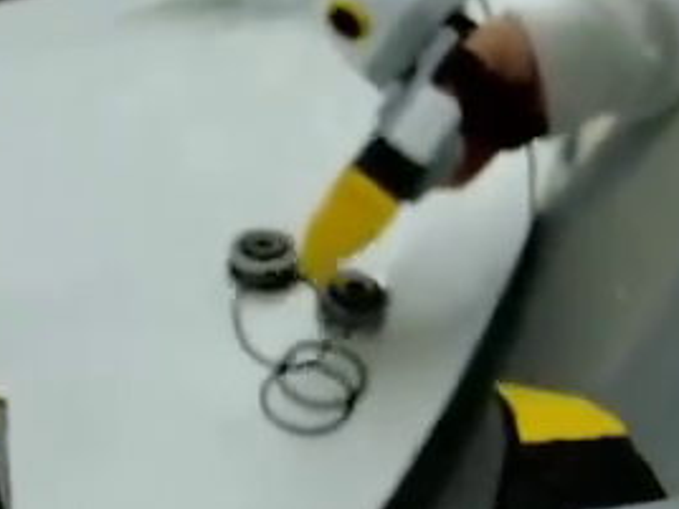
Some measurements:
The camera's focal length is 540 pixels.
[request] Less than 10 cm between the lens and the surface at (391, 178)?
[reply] No.
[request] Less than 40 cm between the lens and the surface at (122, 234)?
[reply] Yes.
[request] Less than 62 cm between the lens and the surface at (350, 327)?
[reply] Yes.
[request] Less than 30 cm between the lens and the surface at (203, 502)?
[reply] Yes.
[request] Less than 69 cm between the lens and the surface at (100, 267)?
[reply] Yes.
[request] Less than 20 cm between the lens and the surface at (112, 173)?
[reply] No.
